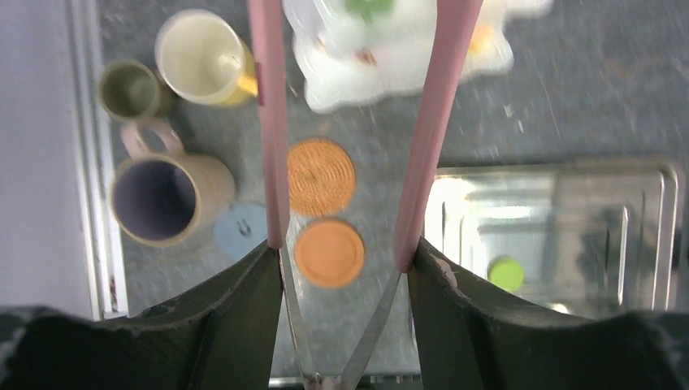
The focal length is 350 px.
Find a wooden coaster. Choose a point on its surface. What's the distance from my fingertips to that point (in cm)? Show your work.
Where the fingertips would meet: at (345, 240), depth ~ 14.9 cm
Wooden coaster: at (319, 162), depth ~ 43.6 cm
Forward = object depth - fingertip depth = 43.6 - 14.9 = 28.7 cm
Right of the fingertips ~ -3.6 cm
Down from the fingertips ~ -6.0 cm
Distance = sqrt(forward**2 + right**2 + down**2) = sqrt(28.7**2 + (-3.6)**2 + (-6.0)**2) = 29.5 cm
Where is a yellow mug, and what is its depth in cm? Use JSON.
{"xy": [204, 58], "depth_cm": 38.1}
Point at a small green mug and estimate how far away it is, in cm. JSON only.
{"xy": [135, 93], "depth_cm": 41.2}
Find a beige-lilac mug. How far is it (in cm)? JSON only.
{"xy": [173, 186], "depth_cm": 40.8}
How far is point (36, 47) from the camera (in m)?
0.414
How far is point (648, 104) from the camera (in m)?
0.438
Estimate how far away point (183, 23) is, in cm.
32.7
